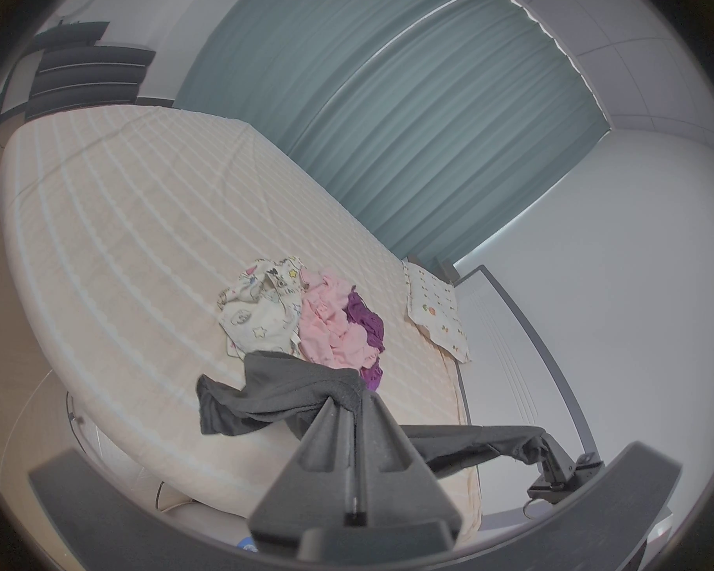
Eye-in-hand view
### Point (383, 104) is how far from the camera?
About 118.6 centimeters.

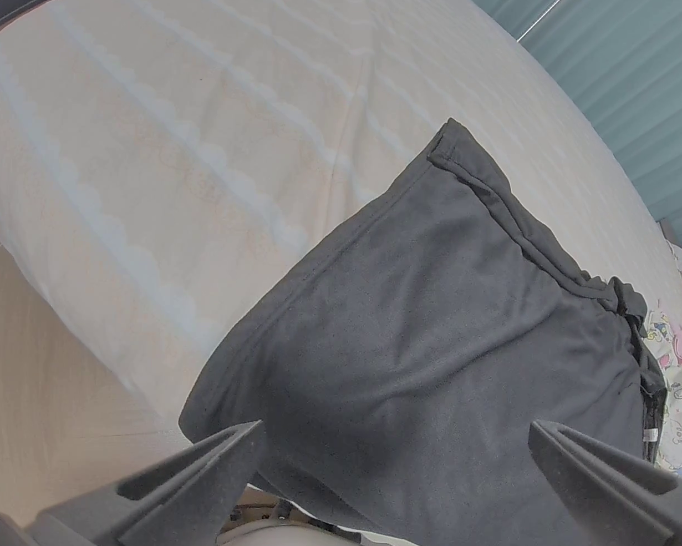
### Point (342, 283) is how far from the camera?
About 17.0 centimeters.

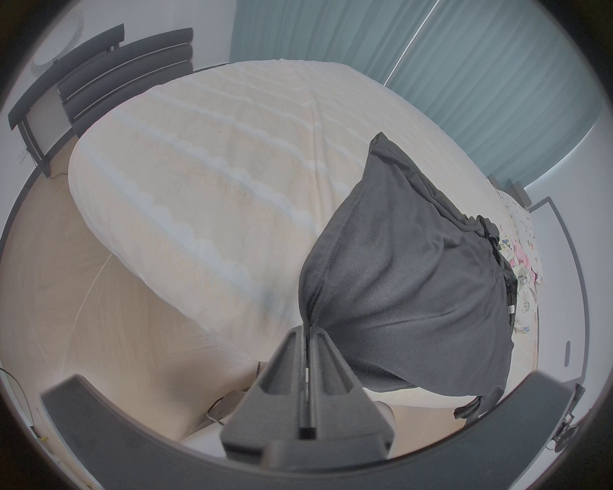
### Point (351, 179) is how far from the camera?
About 19.7 centimeters.

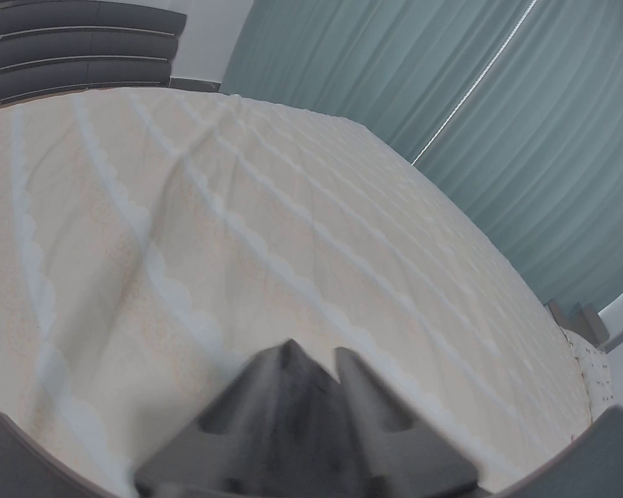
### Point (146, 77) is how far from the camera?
About 101.2 centimeters.

